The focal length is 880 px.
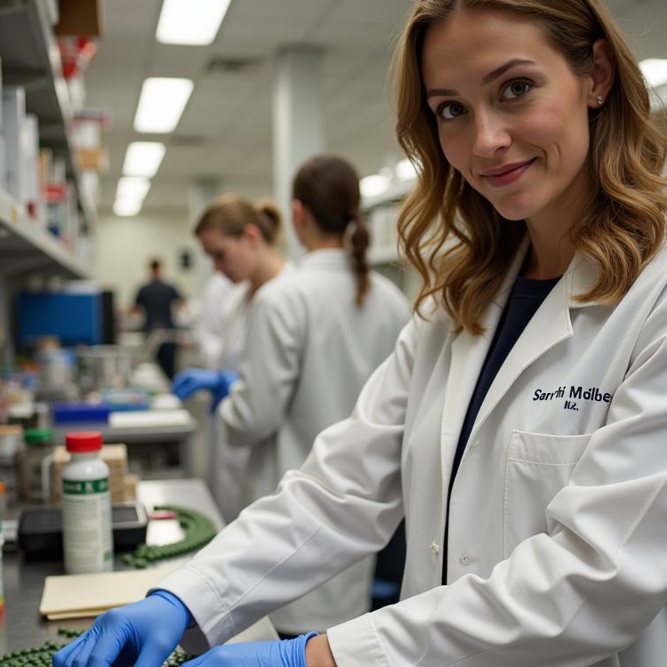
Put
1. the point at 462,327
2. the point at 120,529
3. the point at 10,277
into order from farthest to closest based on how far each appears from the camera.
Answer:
1. the point at 10,277
2. the point at 120,529
3. the point at 462,327

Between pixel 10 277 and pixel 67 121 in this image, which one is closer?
pixel 67 121

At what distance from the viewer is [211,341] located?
602 centimetres

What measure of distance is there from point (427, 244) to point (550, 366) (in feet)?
1.28

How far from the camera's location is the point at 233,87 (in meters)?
6.81

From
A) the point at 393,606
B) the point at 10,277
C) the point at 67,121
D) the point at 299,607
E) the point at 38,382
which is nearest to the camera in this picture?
the point at 393,606

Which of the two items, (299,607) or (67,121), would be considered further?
(67,121)

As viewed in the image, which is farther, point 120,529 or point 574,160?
point 120,529

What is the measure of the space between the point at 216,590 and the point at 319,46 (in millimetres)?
5161

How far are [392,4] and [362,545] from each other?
4238 mm

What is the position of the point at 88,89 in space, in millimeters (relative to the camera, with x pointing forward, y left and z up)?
(6751, 1841, 1832)

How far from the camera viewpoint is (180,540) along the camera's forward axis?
5.33ft

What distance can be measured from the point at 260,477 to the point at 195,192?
964 centimetres

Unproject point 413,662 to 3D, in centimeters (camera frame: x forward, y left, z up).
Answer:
(87, -8, -33)

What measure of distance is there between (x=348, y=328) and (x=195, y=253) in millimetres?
12585

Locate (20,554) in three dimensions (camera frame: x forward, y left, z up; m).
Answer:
(1.57, 0.56, -0.40)

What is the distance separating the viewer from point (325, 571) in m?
1.18

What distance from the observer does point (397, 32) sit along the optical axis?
4.08 feet

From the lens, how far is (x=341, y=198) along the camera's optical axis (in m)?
2.58

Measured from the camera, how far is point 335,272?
2542mm

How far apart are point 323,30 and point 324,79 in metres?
1.11

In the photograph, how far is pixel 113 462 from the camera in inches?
69.5

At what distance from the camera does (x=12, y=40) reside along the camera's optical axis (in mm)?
1969
